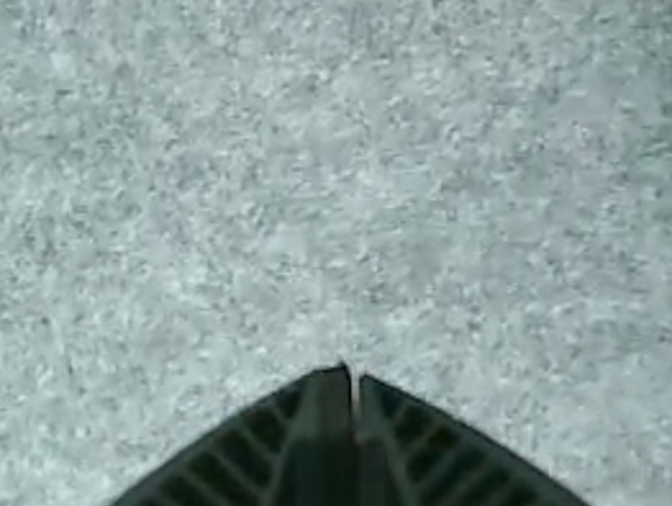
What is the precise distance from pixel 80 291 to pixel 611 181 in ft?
0.365

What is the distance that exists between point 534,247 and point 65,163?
9.7cm

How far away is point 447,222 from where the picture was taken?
22.4cm

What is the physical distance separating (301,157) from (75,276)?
0.055 metres

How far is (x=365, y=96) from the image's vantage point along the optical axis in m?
0.223

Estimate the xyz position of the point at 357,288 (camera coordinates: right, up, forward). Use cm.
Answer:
(0.4, -0.7, 23.1)

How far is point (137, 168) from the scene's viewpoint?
0.238 metres

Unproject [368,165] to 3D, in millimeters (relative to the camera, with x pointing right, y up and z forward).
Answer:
(6, 17, 225)

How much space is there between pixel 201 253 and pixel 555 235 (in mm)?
72

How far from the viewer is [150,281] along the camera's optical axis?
0.242 m

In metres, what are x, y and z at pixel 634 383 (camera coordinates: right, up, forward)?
(0.056, -0.024, 0.216)

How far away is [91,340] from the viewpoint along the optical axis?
0.813 feet

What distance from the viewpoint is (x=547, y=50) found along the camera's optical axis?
0.212 metres

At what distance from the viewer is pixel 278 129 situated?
0.229 metres

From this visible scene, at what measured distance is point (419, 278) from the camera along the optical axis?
0.227 meters

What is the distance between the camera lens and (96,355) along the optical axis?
0.814 ft

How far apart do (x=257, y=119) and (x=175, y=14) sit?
2.6 centimetres

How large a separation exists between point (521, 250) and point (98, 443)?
99 millimetres
